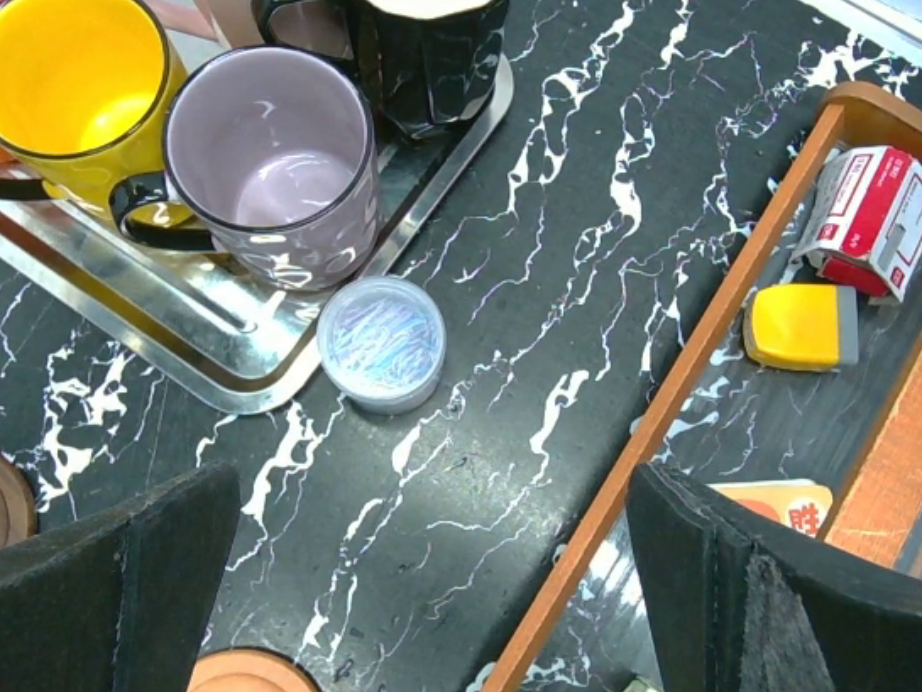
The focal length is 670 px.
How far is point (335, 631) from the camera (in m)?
0.334
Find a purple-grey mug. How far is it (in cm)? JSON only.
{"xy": [269, 148], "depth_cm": 34.9}
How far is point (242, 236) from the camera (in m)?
0.277
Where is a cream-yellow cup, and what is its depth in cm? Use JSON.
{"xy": [73, 66], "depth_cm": 32.8}
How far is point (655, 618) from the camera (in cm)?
13.0
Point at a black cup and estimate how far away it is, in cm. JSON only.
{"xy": [423, 70], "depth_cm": 30.2}
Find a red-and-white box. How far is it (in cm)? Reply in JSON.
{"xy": [878, 207], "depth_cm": 34.0}
